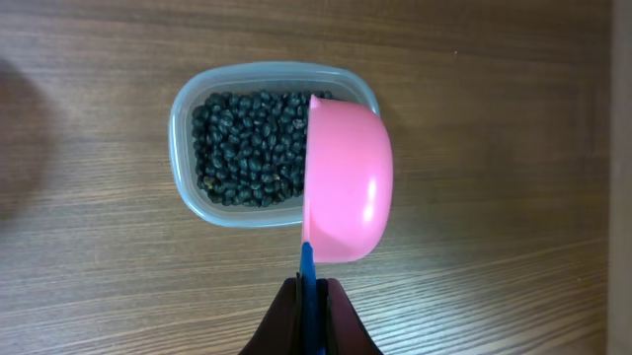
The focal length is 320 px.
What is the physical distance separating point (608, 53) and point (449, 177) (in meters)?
0.316

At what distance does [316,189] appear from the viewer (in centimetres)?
10.9

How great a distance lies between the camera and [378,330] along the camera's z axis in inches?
14.22

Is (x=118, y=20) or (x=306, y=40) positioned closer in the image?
(x=118, y=20)

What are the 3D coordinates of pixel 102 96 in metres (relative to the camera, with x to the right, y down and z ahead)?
(-0.178, -0.068, 0.269)

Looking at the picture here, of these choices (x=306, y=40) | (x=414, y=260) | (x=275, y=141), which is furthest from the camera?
(x=414, y=260)

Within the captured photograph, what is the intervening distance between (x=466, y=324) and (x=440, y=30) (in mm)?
359

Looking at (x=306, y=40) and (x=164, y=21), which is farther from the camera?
(x=306, y=40)

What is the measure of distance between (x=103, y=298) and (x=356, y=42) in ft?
1.122

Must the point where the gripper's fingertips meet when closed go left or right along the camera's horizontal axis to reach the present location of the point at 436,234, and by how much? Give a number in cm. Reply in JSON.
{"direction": "right", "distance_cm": 14.7}

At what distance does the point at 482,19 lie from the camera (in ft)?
1.248

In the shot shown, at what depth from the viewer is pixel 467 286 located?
15.58 inches

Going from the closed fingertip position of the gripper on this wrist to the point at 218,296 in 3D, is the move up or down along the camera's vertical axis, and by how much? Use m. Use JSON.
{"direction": "down", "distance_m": 0.080}

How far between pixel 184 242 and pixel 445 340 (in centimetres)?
33.0

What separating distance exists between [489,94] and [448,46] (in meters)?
0.079

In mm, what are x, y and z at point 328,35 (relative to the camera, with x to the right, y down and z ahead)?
(16, -143, 325)

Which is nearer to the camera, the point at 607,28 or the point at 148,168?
the point at 148,168

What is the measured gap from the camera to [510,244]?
16.23 inches

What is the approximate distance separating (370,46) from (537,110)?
24.9 cm

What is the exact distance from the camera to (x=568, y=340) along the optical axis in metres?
0.456

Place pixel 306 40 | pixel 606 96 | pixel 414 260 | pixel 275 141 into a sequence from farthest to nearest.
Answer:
pixel 606 96 → pixel 414 260 → pixel 306 40 → pixel 275 141

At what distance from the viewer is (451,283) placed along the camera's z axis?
388 millimetres

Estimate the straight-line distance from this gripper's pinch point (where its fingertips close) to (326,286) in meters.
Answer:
0.012

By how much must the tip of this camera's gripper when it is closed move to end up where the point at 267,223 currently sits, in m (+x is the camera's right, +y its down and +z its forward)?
(-0.034, 0.000, 0.148)

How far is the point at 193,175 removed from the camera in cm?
23.7

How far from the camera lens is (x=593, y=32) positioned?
43.7cm

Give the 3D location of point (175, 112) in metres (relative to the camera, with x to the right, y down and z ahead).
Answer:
(-0.094, -0.044, 0.219)
